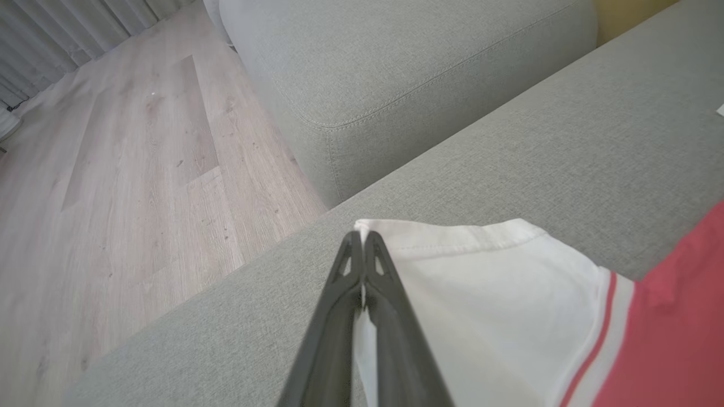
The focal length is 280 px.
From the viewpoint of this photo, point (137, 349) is 10 in away.
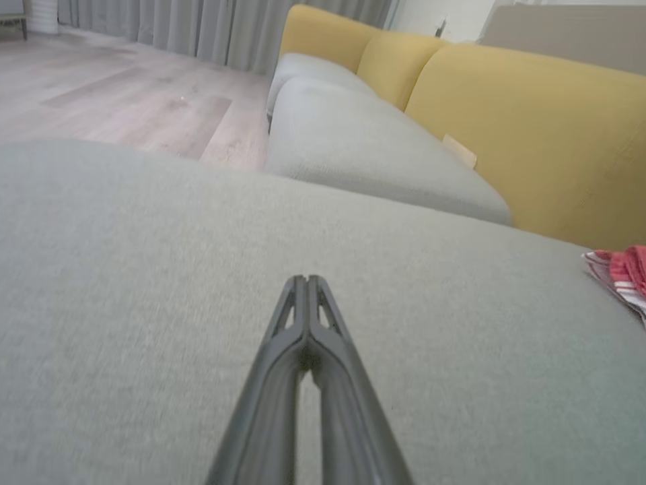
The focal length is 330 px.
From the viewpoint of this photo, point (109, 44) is 107 in away.
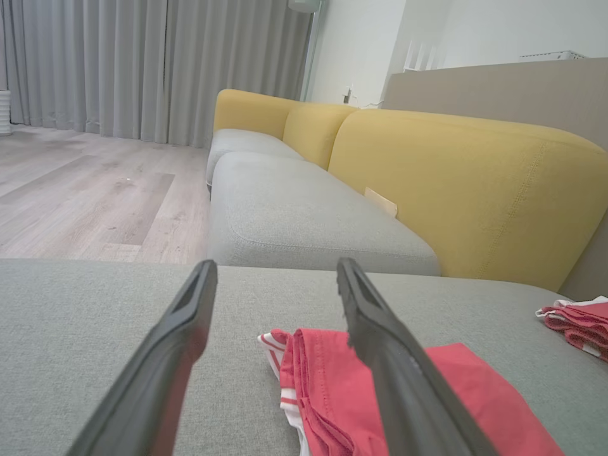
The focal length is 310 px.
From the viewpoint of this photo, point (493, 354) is 14 in away.
